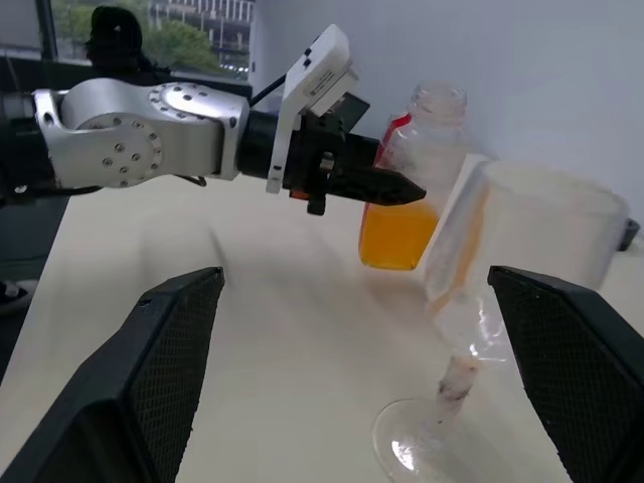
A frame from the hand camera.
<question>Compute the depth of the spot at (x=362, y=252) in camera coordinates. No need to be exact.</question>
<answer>approximately 360 mm</answer>
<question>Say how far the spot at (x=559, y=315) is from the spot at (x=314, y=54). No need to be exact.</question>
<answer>approximately 234 mm</answer>
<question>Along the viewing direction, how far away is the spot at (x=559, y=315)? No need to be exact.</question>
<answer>approximately 75 mm</answer>
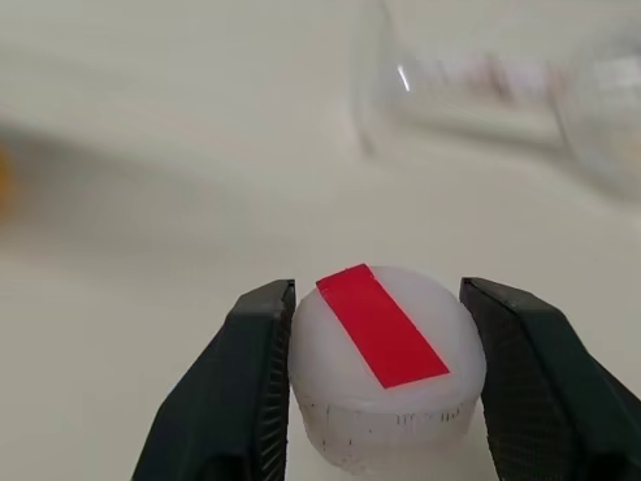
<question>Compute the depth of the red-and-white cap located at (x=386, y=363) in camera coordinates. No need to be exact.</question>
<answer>approximately 77 mm</answer>
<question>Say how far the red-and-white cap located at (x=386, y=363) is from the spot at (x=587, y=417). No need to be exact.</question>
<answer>approximately 28 mm</answer>
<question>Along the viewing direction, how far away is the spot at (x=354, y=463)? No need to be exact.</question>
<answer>approximately 81 mm</answer>
